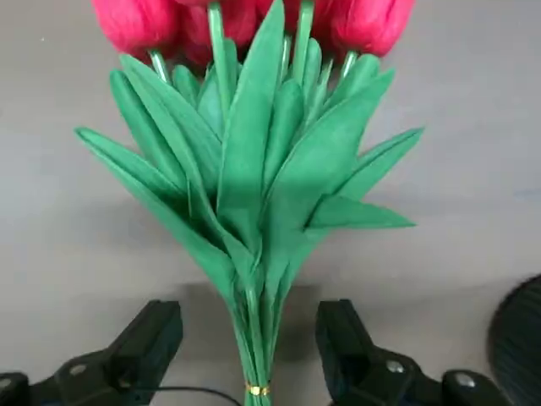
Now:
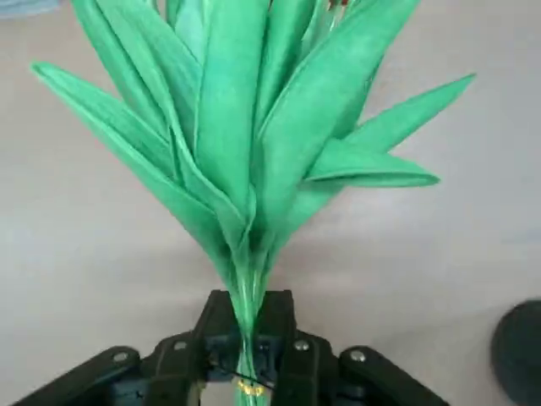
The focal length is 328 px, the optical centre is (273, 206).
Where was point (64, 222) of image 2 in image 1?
out of view
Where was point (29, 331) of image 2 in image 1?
out of view
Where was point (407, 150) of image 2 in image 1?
[415, 64]
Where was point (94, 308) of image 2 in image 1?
out of view
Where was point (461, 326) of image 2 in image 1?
[457, 302]
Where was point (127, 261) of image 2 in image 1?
[15, 195]
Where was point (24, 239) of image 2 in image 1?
out of view
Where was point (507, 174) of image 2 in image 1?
out of view
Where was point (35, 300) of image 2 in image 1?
out of view
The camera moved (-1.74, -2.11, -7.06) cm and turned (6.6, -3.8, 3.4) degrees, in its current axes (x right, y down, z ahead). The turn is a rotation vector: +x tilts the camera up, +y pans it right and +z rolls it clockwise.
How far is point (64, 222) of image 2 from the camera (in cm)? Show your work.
Same point in image 1: out of view, so can't triangulate
Depth ≈ 27.8 cm
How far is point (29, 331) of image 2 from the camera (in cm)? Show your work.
Same point in image 1: out of view, so can't triangulate
Depth ≈ 27.6 cm
